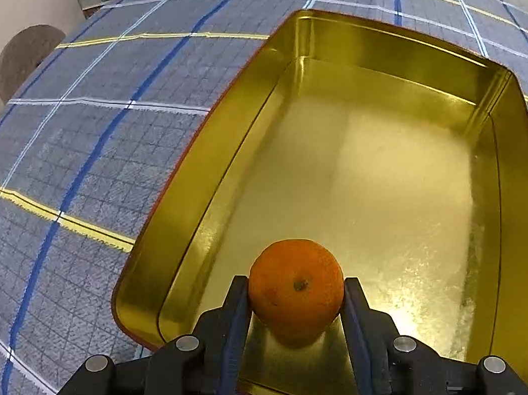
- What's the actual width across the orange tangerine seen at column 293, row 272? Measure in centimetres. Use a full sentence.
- A gripper closing on the orange tangerine seen at column 293, row 272 needs an opening of about 3.8 cm.
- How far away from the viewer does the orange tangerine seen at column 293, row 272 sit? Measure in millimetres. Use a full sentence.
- In camera coordinates, the orange tangerine seen at column 293, row 272 has a depth of 108 mm.
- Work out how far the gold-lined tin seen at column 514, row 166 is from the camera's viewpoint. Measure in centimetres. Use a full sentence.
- The camera sees the gold-lined tin seen at column 514, row 166 at a depth of 16.0 cm.
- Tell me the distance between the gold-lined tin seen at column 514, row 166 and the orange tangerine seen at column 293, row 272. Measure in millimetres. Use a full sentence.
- The gold-lined tin seen at column 514, row 166 and the orange tangerine seen at column 293, row 272 are 159 mm apart.
